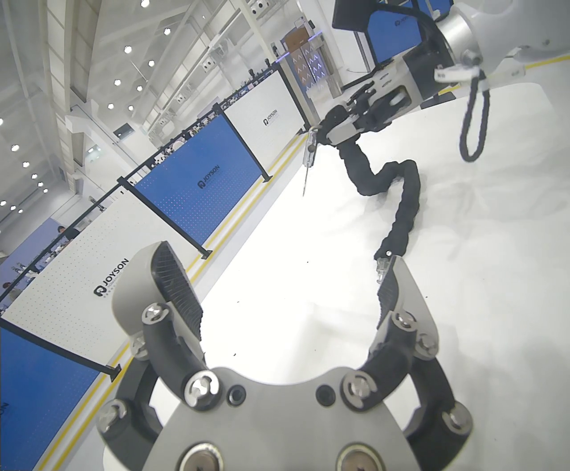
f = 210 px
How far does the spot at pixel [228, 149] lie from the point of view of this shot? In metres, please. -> ~2.860 metres
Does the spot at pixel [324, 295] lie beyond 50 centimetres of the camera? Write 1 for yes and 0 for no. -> 0
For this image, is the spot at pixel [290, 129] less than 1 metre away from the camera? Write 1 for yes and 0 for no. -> 0
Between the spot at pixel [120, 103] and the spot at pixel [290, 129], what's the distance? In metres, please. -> ~4.905 metres
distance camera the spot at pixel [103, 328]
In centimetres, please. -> ~194.1 centimetres
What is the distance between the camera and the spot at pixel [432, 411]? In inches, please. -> ~2.5 inches
